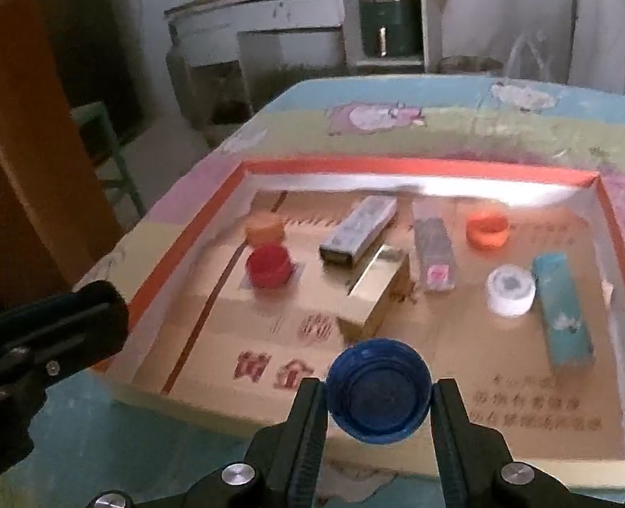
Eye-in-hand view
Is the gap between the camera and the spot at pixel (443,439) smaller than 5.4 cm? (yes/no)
no
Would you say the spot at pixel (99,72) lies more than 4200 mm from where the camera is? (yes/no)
no
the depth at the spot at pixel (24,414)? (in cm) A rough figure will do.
In this image, the depth of the spot at pixel (24,414) is roughly 9 cm.
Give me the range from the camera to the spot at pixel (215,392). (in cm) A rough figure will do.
The spot at pixel (215,392) appears at a camera distance of 23 cm.
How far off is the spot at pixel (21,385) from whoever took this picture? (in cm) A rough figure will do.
Relative to the camera, the spot at pixel (21,385) sits at a depth of 10 cm.
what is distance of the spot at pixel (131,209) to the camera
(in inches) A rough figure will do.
Seen from the camera, the spot at pixel (131,209) lies at a depth of 71 in.
